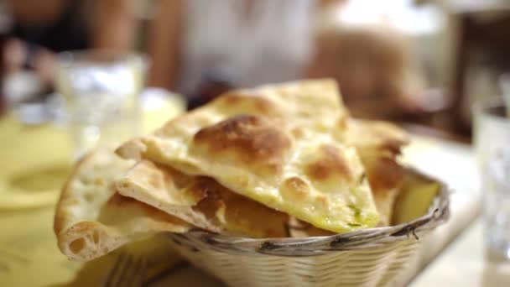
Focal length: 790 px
### To pick up the clear water glass @ (x=101, y=96), how wide is it across (cm)?
8.6 centimetres

### What's the camera depth reading for the glass rim @ (x=98, y=54) (cm)?
76.0 centimetres

### What is the real-world size of the glass rim @ (x=98, y=54) at its longest (cm)?
9.0 centimetres

### Who is nearer to the camera, the woven basket rim @ (x=330, y=242) or the clear water glass @ (x=101, y=96)?
the woven basket rim

